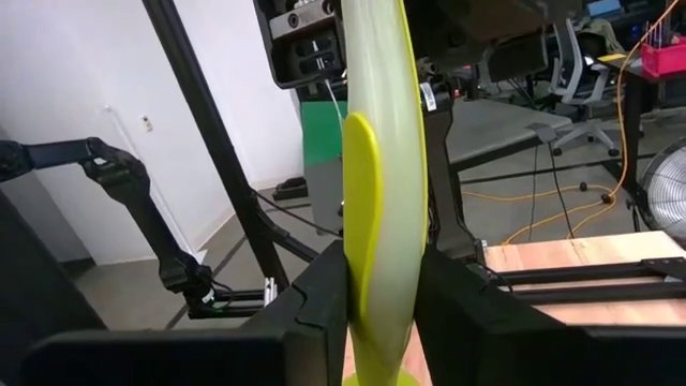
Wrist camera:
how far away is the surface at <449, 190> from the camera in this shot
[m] 0.57
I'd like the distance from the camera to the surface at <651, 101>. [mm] 3036
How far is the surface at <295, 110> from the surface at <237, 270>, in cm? 174
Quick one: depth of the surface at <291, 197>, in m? 3.55
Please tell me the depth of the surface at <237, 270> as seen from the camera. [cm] 263
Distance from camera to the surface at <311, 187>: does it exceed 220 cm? no
